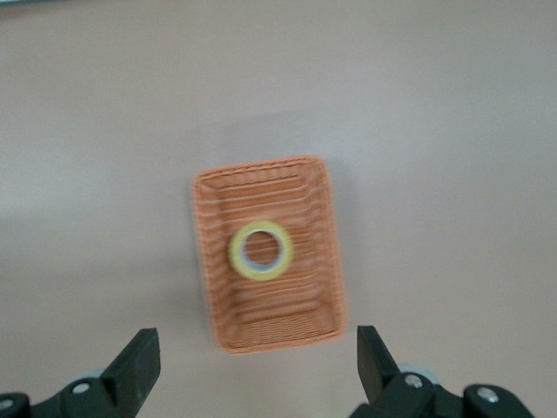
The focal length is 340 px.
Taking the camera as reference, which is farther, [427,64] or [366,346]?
[427,64]

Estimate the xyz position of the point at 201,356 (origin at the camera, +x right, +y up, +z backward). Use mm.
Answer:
(-157, -289, -663)

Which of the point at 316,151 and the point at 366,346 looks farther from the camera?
the point at 316,151

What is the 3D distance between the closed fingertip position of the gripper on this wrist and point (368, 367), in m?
0.057

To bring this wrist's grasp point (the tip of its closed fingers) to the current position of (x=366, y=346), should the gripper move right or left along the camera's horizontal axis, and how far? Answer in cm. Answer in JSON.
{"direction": "right", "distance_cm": 4.4}

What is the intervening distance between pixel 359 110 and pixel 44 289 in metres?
0.705

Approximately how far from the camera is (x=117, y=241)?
0.653 metres

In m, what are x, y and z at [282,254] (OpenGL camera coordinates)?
(0.003, -0.082, -0.624)

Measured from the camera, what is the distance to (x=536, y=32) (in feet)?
2.063

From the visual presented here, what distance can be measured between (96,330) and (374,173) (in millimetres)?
627

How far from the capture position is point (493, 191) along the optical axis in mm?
649

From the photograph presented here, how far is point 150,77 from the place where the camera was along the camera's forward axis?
635mm

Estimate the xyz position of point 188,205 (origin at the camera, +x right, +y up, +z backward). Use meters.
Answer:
(-0.178, 0.009, -0.650)

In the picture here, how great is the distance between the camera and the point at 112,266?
0.655 meters

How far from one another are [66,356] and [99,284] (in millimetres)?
162

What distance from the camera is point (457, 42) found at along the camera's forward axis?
631 millimetres

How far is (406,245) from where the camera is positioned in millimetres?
656

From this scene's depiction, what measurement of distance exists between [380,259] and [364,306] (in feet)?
0.329

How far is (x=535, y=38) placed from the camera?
0.629 meters

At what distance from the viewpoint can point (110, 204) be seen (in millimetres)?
649

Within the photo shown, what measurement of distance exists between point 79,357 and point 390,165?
2.357 ft

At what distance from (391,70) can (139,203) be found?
0.544m

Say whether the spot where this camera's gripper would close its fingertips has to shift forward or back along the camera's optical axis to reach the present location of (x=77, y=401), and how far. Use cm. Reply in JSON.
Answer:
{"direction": "back", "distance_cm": 6.7}

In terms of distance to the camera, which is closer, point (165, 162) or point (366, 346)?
point (366, 346)

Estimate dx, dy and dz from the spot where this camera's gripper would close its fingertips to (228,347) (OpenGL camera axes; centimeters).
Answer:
(-8.5, -19.3, -45.2)
